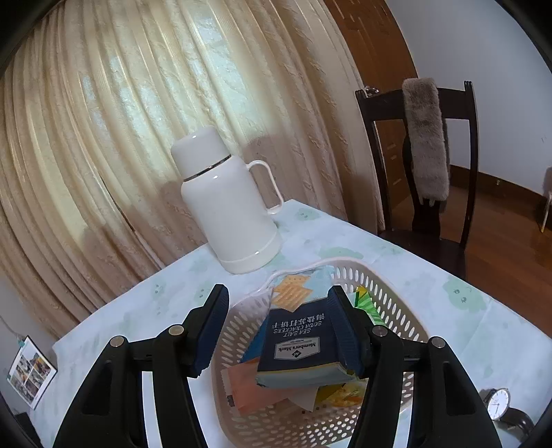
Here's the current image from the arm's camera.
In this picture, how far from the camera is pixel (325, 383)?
9.9 centimetres.
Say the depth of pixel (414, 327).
12.2 centimetres.
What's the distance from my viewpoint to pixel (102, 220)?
65.6 centimetres.
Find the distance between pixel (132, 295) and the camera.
40.6 centimetres.
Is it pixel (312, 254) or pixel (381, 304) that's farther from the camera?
Pixel (312, 254).
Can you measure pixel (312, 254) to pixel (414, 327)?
22.5 centimetres.
